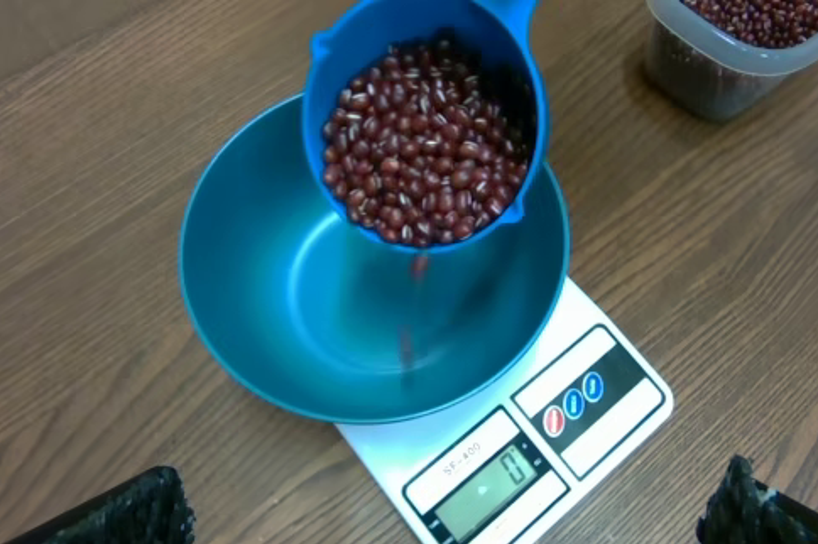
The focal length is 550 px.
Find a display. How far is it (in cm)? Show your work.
Location: (485, 492)
Endpoints: (447, 527), (525, 459)
Span in the image = √((525 - 447)² + (527 - 459)²) = 103 px
Physical span ≈ 5.1 cm
Distance = focal length × physical span / span in the image = 550 × 5.1 / 103 = 27.2 cm
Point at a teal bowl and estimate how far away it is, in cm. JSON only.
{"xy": [306, 301], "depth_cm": 29.3}
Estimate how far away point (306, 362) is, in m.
0.276
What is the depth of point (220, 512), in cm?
28.6
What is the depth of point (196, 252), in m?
0.239
